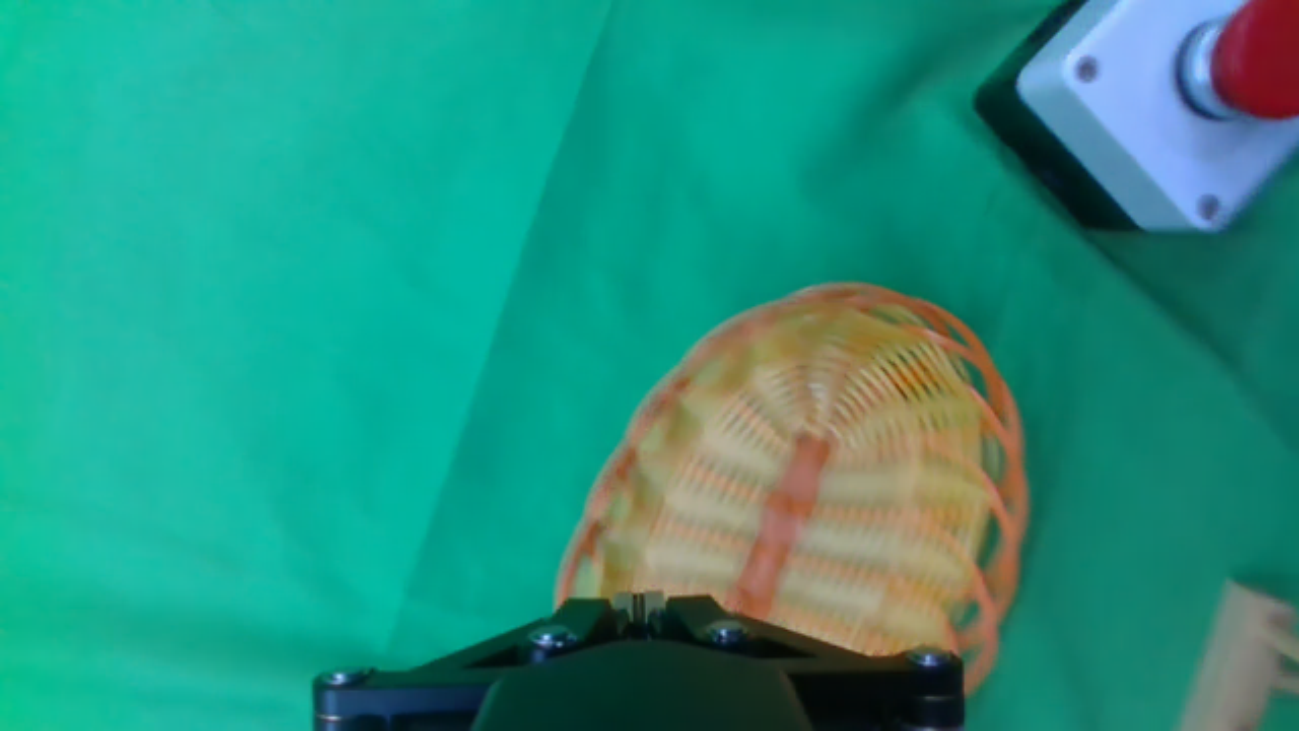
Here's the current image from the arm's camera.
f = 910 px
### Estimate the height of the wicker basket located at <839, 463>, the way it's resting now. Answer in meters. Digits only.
0.039

